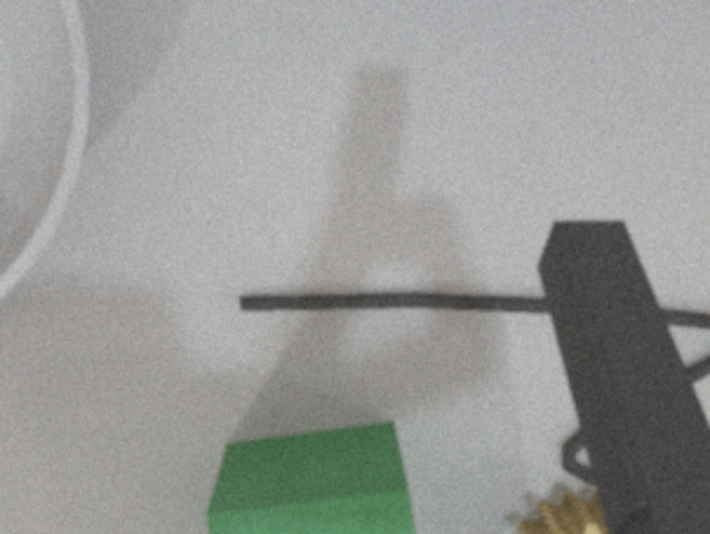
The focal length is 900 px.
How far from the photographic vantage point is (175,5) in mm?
211

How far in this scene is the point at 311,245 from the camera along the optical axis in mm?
223

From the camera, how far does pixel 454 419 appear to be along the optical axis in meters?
0.232

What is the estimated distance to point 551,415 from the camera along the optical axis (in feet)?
0.762

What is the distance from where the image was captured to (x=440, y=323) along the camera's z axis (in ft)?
0.746

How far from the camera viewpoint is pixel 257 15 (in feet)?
0.697

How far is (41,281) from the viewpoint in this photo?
22.2 cm

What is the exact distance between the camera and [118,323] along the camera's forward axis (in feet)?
0.737

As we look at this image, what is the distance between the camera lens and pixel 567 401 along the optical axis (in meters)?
0.232
